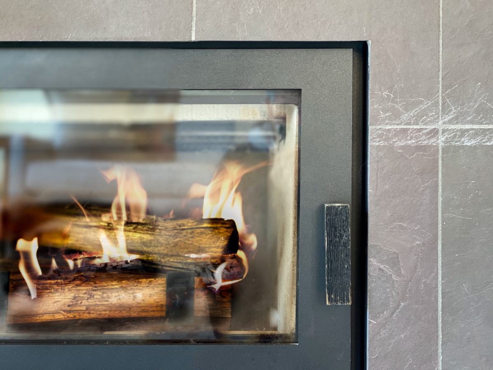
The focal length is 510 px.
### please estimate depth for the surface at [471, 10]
699mm.

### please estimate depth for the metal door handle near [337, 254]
676mm.

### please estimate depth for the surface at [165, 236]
732mm.

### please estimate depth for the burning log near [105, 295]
723mm.

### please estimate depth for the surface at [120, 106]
733mm.

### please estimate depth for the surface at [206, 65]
706mm.

